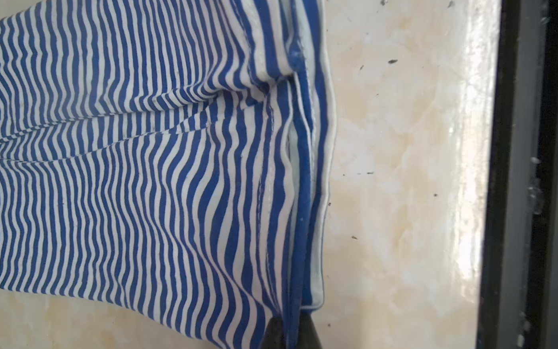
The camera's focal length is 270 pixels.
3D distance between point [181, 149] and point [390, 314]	0.152 metres.
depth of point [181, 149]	0.172 metres.
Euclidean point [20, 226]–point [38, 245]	0.025 metres.
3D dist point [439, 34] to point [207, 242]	0.167 metres.
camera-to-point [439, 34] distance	0.132 metres.
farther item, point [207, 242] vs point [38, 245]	Point [38, 245].
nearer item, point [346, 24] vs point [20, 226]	Point [346, 24].
